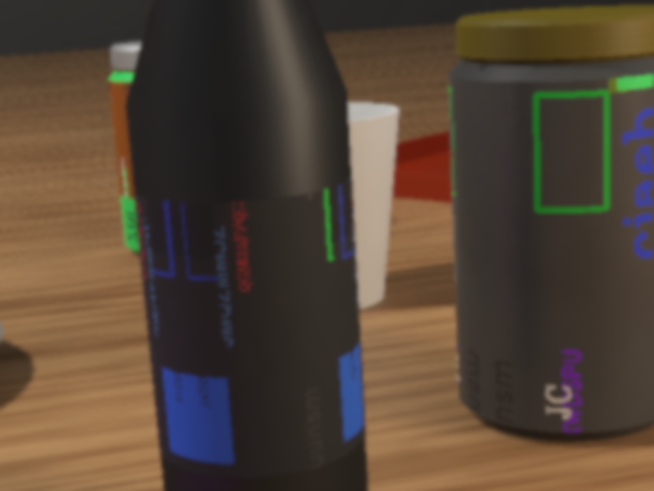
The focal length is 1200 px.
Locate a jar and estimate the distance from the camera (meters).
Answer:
(570, 218), 0.407 meters

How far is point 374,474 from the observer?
0.414 m

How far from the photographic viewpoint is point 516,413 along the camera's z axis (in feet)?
1.415

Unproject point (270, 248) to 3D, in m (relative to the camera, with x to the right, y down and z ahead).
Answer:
(-0.014, 0.001, 0.307)

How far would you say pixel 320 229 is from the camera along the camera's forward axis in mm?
313

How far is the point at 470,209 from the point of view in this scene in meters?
0.430

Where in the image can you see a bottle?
[244, 211]

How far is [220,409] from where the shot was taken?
317 millimetres

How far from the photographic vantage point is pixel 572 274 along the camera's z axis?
411 mm

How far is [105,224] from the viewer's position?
2.827 feet

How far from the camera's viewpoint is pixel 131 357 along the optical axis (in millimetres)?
559
